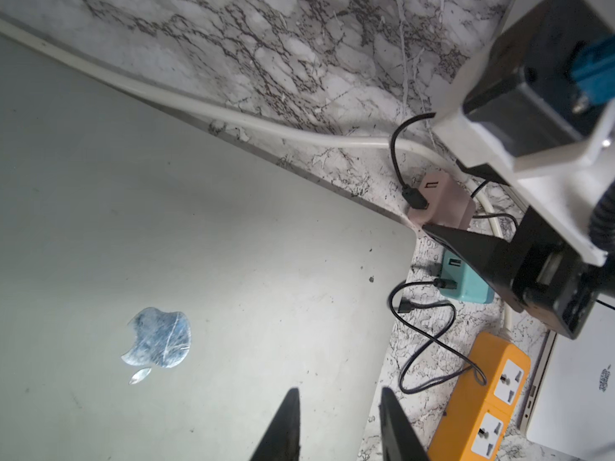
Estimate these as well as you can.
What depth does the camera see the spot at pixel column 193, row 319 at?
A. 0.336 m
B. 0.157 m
B
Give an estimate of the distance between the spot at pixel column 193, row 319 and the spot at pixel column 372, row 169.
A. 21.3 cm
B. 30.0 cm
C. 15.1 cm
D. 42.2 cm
C
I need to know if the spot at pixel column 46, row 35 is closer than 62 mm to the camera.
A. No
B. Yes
A
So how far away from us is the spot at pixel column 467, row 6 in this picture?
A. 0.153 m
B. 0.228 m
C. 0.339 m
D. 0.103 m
B
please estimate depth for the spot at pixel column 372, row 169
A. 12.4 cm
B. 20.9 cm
B
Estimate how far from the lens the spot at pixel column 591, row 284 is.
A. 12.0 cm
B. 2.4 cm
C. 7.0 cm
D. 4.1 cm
A
